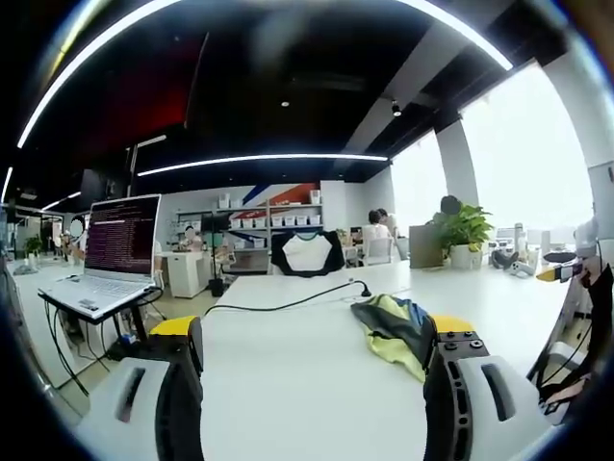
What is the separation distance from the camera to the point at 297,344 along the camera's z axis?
1.254 feet

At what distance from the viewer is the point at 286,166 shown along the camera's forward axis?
16.858ft

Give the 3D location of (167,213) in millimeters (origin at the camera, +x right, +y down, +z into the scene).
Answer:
(-4285, -519, 5143)

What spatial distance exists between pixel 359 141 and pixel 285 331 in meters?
3.963

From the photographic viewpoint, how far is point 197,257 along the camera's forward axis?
341.1 cm

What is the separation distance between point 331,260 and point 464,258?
32.57 inches

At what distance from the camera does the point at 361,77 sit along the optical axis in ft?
6.634

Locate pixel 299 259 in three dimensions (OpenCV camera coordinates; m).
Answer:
(-0.047, 0.185, 1.289)

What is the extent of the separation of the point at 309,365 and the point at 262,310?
32.4 centimetres

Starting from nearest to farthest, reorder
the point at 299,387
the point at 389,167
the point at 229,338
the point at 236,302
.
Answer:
the point at 299,387 → the point at 229,338 → the point at 236,302 → the point at 389,167

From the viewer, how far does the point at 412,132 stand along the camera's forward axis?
3182mm

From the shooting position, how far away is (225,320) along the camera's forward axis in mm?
501

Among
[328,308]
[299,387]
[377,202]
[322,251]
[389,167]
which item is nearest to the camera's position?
[299,387]

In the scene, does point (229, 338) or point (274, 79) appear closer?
point (229, 338)

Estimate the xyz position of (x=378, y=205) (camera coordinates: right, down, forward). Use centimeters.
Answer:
(189.2, -66.2, 508.8)

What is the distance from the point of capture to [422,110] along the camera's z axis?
2428 millimetres

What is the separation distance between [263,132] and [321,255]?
310.4cm

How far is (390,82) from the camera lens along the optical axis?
6.027 feet

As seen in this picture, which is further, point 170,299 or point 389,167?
point 389,167

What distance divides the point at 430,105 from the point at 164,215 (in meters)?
7.103

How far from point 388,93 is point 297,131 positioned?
190.4 cm

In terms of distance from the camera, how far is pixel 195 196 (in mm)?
5298

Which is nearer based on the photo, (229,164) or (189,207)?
(229,164)
